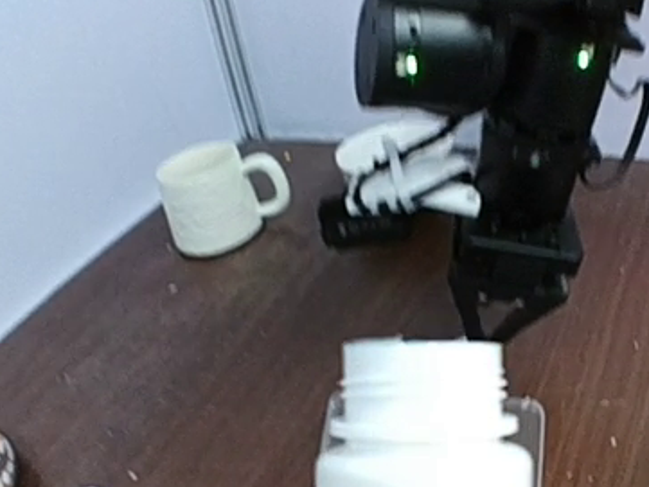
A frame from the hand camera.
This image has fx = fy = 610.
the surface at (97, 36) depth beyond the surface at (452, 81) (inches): 18
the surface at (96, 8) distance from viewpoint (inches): 27
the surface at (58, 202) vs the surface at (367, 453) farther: surface at (58, 202)
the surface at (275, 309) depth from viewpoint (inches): 20
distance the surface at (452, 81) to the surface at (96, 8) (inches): 24
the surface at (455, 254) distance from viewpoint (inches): 12
